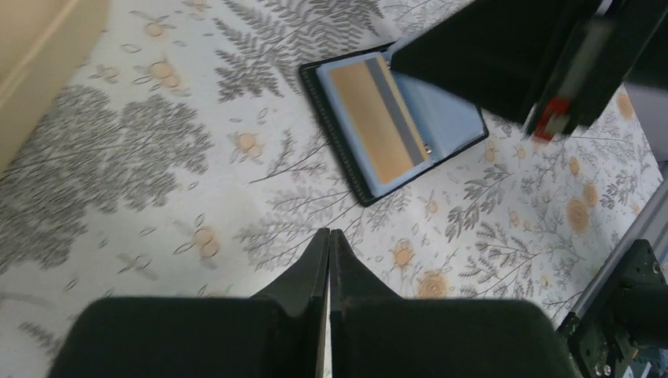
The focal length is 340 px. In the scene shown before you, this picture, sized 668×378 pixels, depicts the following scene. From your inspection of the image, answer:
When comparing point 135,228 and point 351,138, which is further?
point 351,138

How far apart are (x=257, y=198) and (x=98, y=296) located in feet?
0.298

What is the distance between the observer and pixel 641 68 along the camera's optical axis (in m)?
0.124

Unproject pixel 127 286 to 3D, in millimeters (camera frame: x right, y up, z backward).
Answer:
(-102, -46, -164)

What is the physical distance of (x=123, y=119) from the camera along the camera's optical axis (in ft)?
0.572

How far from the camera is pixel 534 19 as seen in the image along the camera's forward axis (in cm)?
14.0

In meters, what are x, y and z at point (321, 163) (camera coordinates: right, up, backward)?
(-0.009, 0.019, -0.225)

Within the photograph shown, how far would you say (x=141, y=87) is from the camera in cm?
18.1

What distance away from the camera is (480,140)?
297 millimetres

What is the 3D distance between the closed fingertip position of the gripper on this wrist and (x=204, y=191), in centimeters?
8.3

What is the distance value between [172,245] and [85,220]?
0.133 ft

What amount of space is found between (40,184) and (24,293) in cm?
4.8

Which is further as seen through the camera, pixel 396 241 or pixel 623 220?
pixel 623 220

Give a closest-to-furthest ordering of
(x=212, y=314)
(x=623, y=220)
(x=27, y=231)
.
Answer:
(x=212, y=314) < (x=27, y=231) < (x=623, y=220)

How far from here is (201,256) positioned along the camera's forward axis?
182 mm

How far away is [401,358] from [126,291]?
17.5cm

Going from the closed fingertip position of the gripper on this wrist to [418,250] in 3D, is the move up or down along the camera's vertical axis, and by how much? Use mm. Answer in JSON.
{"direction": "down", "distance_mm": 24}

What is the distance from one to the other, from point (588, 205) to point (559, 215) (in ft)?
0.190

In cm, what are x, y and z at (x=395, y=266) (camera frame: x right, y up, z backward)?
(4.2, -5.2, -24.0)

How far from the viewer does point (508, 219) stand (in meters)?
0.304

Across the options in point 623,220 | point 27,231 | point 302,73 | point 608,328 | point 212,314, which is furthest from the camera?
point 623,220

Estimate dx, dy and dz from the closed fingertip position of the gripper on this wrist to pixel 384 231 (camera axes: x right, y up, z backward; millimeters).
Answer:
(37, -9, -91)

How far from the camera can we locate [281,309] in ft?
0.126

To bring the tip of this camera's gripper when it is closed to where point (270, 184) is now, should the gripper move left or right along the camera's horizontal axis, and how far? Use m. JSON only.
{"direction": "left", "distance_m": 0.037}

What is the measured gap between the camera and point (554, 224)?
1.103 ft

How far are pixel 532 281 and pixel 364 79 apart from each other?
23.6 centimetres

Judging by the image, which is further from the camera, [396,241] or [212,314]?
[396,241]
